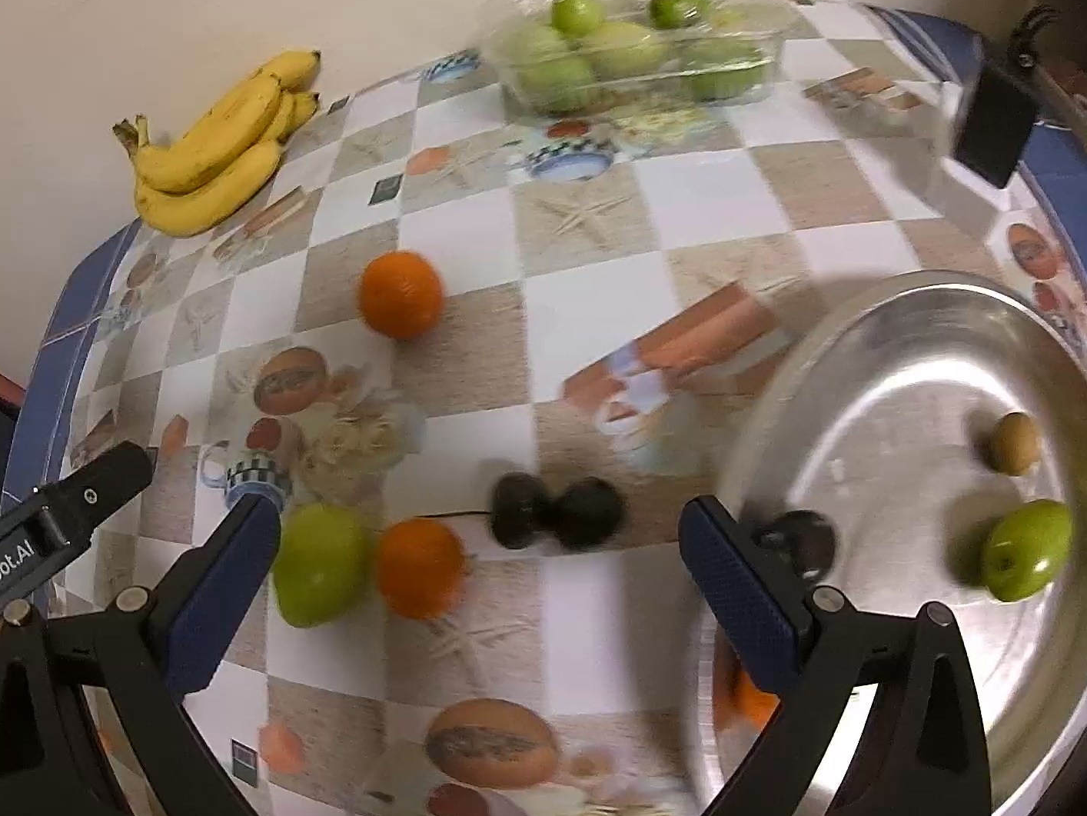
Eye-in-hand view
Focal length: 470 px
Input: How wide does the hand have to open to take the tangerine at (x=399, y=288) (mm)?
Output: Roughly 38mm.
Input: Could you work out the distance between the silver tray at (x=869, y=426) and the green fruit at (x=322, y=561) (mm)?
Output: Roughly 214mm.
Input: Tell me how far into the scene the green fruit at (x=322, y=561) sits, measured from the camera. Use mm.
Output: Roughly 158mm.
